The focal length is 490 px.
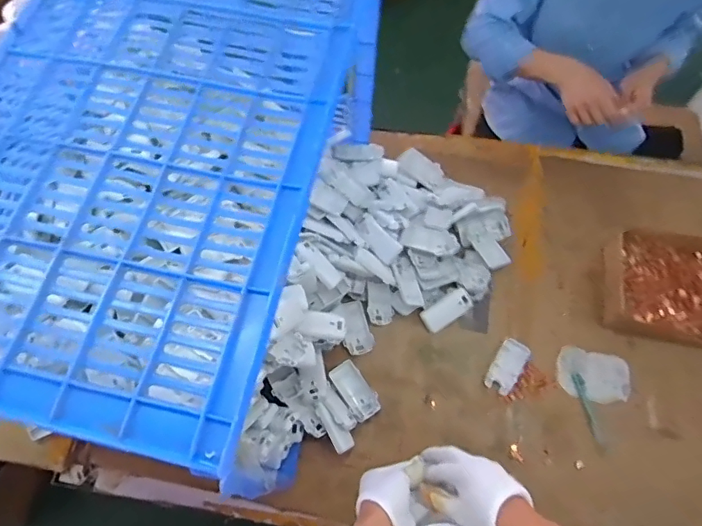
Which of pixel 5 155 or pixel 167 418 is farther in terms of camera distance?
pixel 5 155

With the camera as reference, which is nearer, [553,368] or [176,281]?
[176,281]

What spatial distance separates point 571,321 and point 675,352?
162 millimetres

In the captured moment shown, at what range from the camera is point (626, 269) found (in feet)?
2.790

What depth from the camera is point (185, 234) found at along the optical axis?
0.469 metres

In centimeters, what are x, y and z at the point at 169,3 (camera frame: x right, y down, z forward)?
(-21.8, -31.2, 58.4)

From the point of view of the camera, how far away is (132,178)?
49.1cm

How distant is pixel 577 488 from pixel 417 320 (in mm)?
339

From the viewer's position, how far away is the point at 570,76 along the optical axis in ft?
2.972

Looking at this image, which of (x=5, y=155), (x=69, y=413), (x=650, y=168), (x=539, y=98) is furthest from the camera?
(x=539, y=98)

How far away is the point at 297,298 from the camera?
2.379 feet

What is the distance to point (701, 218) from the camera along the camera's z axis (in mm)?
964

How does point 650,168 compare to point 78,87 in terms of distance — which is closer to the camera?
point 78,87

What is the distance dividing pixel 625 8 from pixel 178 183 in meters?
0.938

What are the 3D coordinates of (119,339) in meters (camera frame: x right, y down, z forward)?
(-0.203, 0.067, 0.423)

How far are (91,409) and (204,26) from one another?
43.6cm

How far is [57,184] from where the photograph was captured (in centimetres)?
48.1

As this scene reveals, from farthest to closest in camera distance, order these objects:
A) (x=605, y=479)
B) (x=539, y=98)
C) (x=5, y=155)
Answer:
(x=539, y=98) → (x=605, y=479) → (x=5, y=155)

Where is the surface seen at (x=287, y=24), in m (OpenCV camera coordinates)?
(-0.074, -0.276, 0.569)

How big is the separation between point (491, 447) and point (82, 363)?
0.622 metres

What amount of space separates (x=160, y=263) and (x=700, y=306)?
2.797 feet

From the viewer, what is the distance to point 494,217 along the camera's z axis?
0.914 metres

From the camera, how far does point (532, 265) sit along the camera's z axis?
0.874 m
